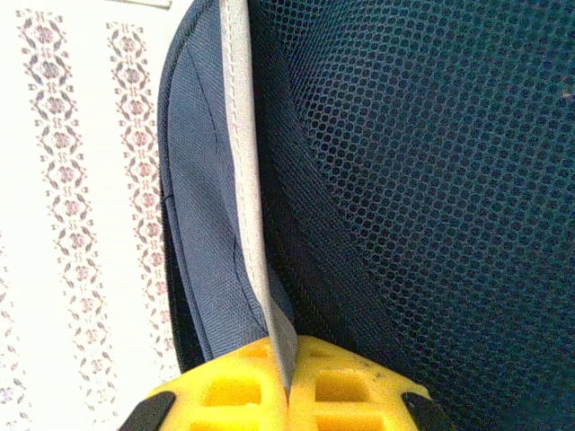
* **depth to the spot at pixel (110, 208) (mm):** 660
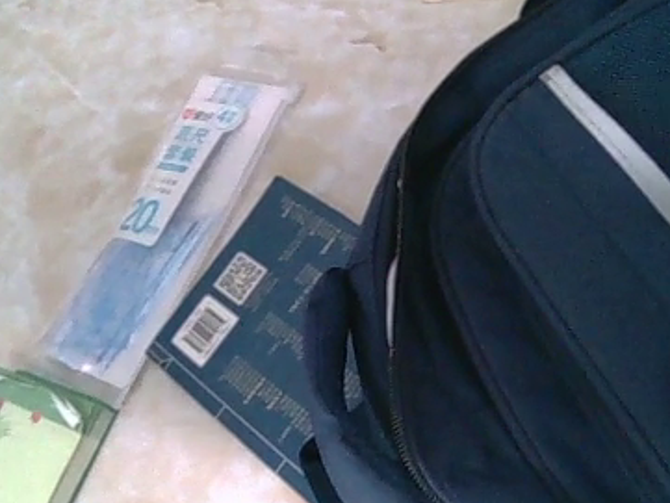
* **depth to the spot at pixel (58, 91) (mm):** 597
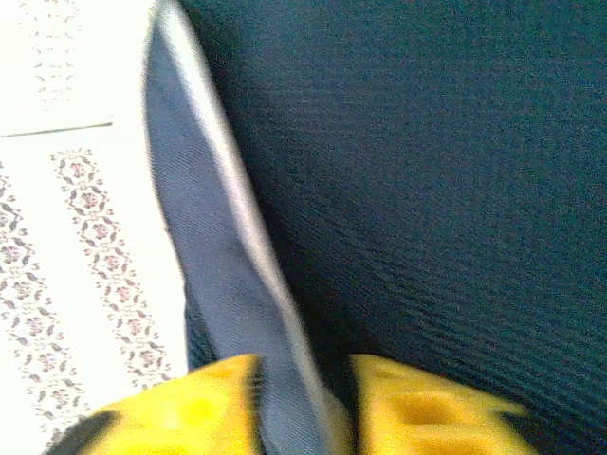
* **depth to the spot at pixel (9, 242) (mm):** 589
